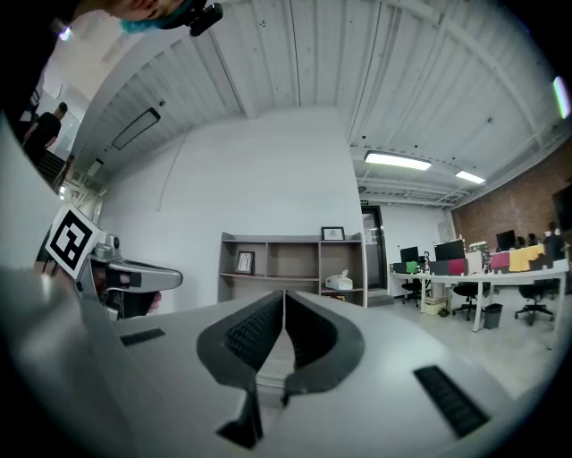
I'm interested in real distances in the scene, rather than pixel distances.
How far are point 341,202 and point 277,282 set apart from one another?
28.25 inches

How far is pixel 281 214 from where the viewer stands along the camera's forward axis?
962 millimetres

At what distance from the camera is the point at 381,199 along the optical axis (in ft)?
10.404

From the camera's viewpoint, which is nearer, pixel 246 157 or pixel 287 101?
pixel 246 157

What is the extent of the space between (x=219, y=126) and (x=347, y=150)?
1.528m

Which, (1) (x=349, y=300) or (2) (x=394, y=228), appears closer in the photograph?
(1) (x=349, y=300)

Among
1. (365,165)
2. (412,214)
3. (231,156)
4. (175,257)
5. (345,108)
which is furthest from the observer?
(412,214)

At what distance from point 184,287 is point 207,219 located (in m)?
0.608

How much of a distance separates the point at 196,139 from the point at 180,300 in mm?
1831

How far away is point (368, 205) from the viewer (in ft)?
11.017

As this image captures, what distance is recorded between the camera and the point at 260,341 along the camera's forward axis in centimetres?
6.8

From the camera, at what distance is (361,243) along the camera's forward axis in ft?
2.383

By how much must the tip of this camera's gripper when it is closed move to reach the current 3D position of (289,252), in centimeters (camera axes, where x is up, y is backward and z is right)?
(-12.1, -78.3, 2.1)

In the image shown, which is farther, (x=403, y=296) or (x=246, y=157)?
(x=403, y=296)

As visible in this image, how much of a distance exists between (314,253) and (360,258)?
292 millimetres

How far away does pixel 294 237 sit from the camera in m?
0.909

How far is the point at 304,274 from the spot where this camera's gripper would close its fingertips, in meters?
0.788

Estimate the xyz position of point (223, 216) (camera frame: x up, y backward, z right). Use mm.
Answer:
(78, -1012, -503)

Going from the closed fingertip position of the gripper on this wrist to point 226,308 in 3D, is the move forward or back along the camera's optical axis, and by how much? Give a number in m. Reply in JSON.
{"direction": "back", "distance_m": 0.040}

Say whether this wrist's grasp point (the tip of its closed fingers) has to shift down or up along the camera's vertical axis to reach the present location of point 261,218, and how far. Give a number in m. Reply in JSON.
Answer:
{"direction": "up", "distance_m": 0.112}

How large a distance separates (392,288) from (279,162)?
3963mm

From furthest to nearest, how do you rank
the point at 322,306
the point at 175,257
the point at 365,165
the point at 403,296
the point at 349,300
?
the point at 403,296
the point at 365,165
the point at 175,257
the point at 349,300
the point at 322,306

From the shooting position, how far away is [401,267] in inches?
98.30

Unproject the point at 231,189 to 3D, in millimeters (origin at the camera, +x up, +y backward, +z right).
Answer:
(318, -1070, -474)

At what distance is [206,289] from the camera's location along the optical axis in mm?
882

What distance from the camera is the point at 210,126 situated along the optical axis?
4.545ft

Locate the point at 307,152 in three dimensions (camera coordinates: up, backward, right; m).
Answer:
(0.648, -1.082, 0.181)
